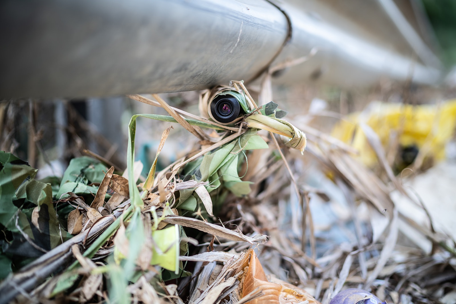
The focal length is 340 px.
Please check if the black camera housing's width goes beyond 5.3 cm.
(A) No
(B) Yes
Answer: A
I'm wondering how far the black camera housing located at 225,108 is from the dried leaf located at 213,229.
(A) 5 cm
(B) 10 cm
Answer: B
